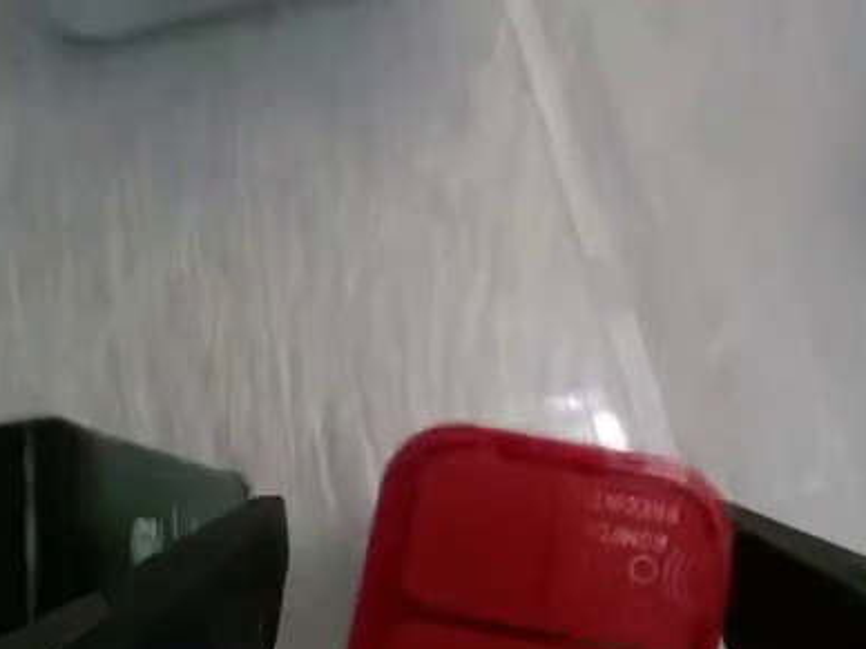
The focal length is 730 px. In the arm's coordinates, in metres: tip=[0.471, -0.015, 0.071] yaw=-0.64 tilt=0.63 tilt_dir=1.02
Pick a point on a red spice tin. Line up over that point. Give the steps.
Red spice tin: at (532, 603)
Spot straight below the gripper: (500, 528)
Gap right in the image ≈ 0.004 m
Gap up in the image ≈ -0.011 m
Image right, in the arm's axes = (cos(yaw), sin(yaw)) = (cos(-0.64), sin(-0.64)) = (0.802, -0.597)
Image up, in the arm's axes = (-sin(yaw), cos(yaw)) = (0.597, 0.802)
Move = gap right * image right + gap up * image up = 0.004 * (0.802, -0.597) + (-0.011) * (0.597, 0.802) = (-0.003, -0.011) m
Goal = tip + move = (0.471, -0.015) + (-0.003, -0.011) = (0.468, -0.026) m
Distance to move = sqrt((-0.003)^2 + (-0.011)^2) = 0.011 m
Lined up before the move (within 0.02 m)? 0.011 < 0.02, so yes
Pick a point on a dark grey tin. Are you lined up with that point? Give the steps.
Dark grey tin: at (18, 536)
Spot straight below the gripper: (500, 528)
Gap right in the image ≈ -0.065 m
Gap up in the image ≈ -0.002 m
Image right, in the arm's axes = (cos(yaw), sin(yaw)) = (cos(-0.64), sin(-0.64)) = (0.802, -0.597)
Image up, in the arm's axes = (-sin(yaw), cos(yaw)) = (0.597, 0.802)
Move = gap right * image right + gap up * image up = -0.065 * (0.802, -0.597) + (-0.002) * (0.597, 0.802) = (-0.053, 0.037) m
Goal = tip + move = (0.471, -0.015) + (-0.053, 0.037) = (0.418, 0.022) m
Distance to move = sqrt((-0.053)^2 + 0.037^2) = 0.065 m
Lined up (within 0.02 m)? 0.065 >= 0.02, so no
